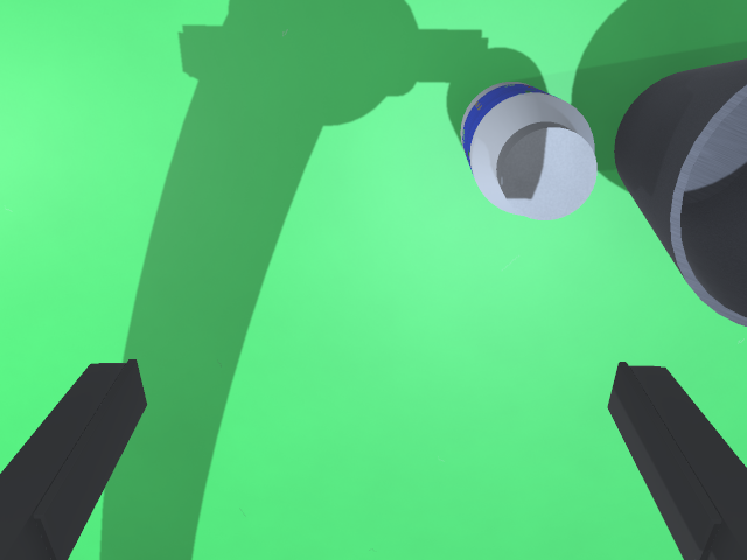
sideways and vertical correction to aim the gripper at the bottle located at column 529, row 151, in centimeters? right by 5 cm / up by 2 cm
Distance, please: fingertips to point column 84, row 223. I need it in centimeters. 25 cm
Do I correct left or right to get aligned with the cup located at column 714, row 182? right
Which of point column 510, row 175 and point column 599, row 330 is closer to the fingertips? point column 510, row 175
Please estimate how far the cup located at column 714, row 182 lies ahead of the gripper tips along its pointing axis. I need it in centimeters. 17 cm
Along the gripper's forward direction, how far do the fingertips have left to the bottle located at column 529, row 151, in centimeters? 9 cm
